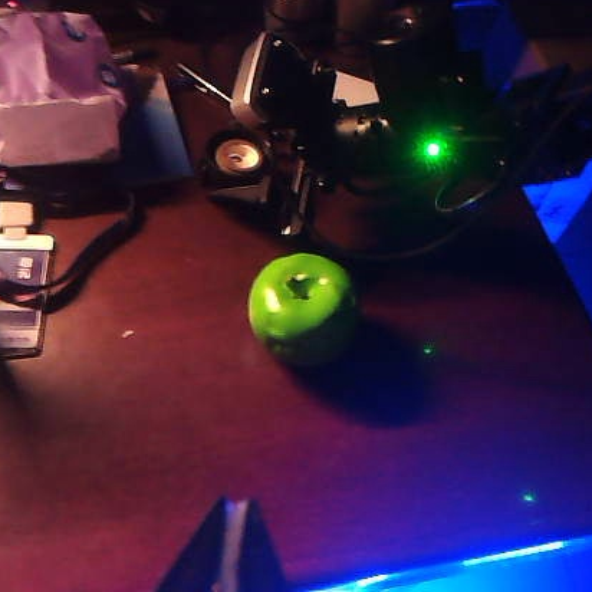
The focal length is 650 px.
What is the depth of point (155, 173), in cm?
58.7
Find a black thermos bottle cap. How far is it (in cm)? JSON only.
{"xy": [239, 161], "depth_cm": 55.6}
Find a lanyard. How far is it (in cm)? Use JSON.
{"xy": [82, 275], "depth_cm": 52.2}
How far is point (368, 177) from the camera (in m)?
0.52
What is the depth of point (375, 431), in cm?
47.2
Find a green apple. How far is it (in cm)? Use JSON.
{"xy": [303, 309], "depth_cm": 44.6}
